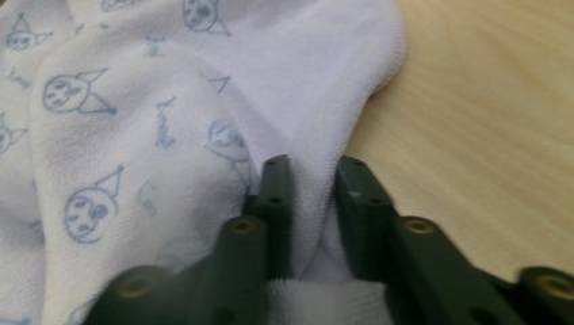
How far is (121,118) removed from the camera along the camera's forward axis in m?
0.122

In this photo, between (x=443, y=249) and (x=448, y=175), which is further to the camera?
(x=448, y=175)

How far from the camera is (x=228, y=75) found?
14.3 cm

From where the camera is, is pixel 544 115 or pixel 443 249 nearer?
pixel 443 249

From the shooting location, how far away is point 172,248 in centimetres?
8.2

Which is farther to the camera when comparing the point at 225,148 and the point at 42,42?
the point at 42,42

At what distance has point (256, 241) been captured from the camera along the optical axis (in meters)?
0.062

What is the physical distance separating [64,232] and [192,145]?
52 millimetres

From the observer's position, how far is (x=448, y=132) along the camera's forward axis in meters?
0.117

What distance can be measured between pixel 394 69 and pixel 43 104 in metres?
0.150

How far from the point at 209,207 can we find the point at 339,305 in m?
0.045

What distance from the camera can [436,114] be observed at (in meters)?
0.121

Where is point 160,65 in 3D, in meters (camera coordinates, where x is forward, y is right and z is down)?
(0.137, -0.059, -0.045)

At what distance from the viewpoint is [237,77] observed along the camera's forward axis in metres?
0.140

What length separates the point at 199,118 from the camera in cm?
11.2

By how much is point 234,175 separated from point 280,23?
96 millimetres

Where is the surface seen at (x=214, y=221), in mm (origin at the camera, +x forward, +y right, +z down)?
(87, -21, 17)
